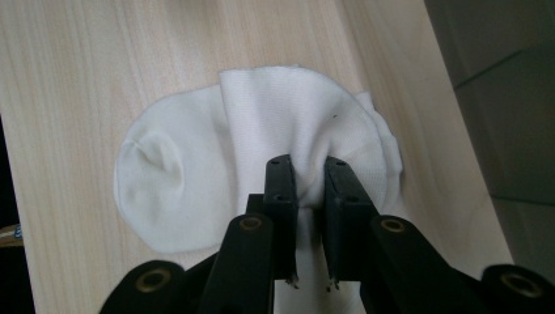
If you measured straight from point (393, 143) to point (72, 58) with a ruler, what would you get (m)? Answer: 0.186 m
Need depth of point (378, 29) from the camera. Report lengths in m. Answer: 0.156 m
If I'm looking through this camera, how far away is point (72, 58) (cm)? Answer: 16.5 cm
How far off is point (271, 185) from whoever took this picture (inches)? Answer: 3.3 in
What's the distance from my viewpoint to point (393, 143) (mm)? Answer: 140 mm
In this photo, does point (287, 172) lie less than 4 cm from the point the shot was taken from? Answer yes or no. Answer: no
